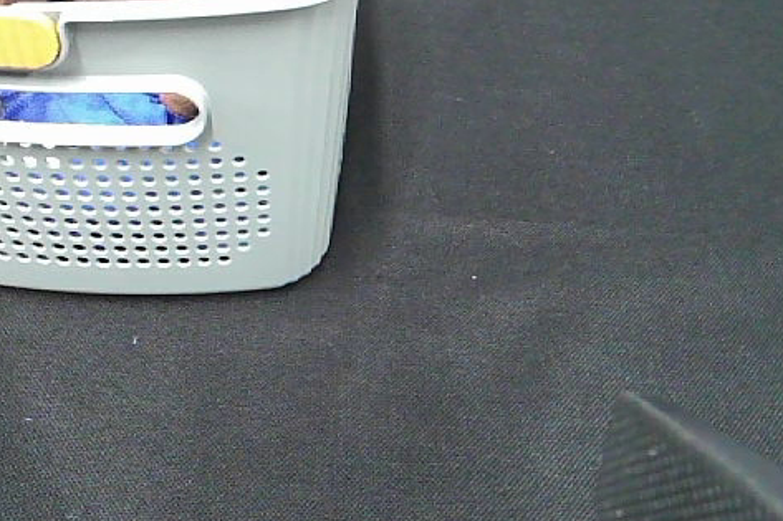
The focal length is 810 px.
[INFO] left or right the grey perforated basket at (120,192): Left
